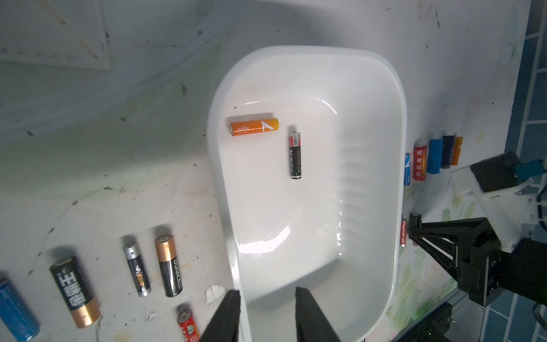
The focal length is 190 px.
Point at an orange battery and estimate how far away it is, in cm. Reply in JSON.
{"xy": [255, 126], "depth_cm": 16.4}
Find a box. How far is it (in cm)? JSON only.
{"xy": [398, 148], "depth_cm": 16.7}
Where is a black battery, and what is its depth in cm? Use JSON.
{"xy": [295, 155], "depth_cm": 18.7}
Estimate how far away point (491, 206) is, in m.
0.195
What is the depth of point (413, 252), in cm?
32.8
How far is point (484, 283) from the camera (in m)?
0.203
